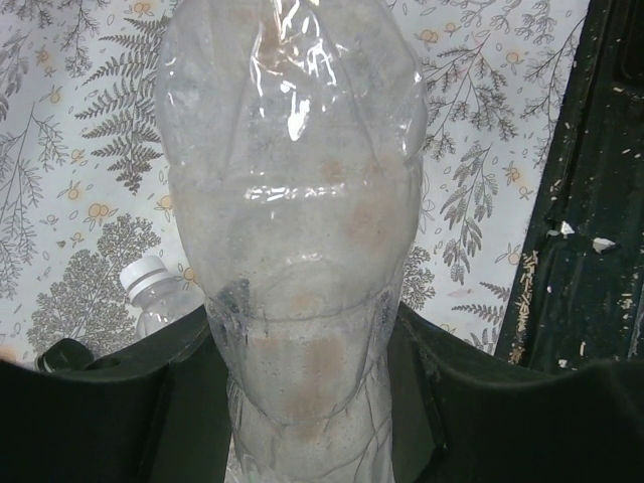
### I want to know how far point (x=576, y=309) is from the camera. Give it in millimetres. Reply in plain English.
Point (x=576, y=309) lies at roughly 282 millimetres from the camera.

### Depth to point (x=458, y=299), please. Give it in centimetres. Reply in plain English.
The depth of point (x=458, y=299) is 28.5 centimetres.

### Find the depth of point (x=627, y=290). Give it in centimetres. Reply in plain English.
From where the picture was taken, point (x=627, y=290) is about 28.0 centimetres away.

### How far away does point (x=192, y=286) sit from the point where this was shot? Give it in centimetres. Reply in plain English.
Looking through the camera, point (x=192, y=286) is about 30.0 centimetres away.

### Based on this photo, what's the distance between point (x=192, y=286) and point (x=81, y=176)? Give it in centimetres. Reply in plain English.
Measured in 3D, the distance from point (x=192, y=286) to point (x=81, y=176) is 13.3 centimetres.

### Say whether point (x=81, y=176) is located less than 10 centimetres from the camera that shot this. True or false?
false

